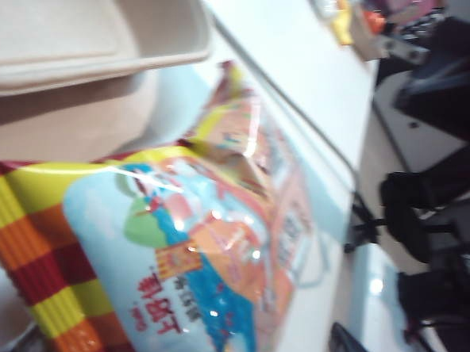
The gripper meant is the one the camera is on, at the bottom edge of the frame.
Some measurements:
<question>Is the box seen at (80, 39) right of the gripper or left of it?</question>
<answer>left</answer>
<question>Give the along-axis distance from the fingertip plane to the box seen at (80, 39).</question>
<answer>14.7 centimetres</answer>
